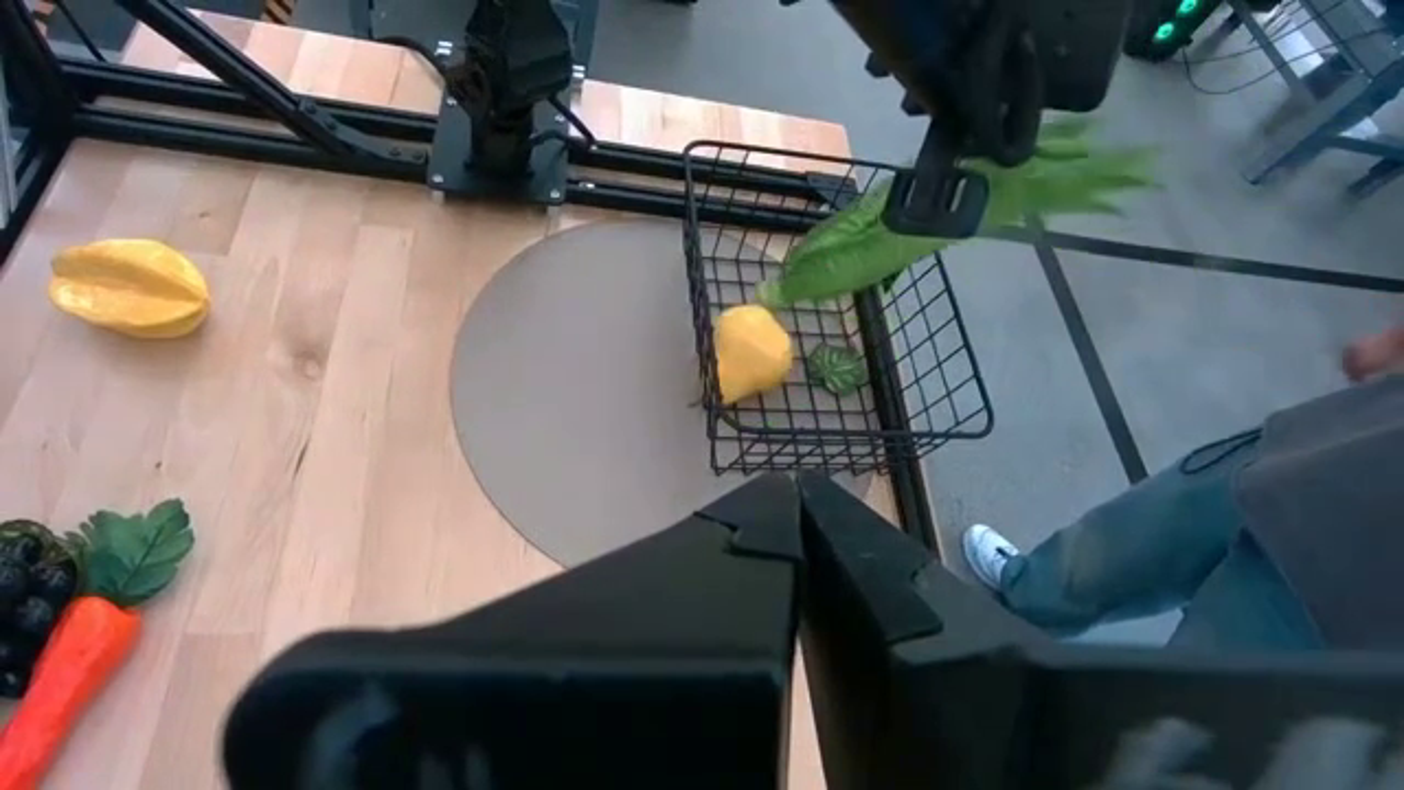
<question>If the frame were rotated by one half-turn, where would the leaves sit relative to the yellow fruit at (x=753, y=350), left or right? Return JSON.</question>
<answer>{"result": "left"}</answer>
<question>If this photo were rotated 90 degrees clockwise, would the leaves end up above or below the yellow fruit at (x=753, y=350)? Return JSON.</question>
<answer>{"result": "below"}</answer>
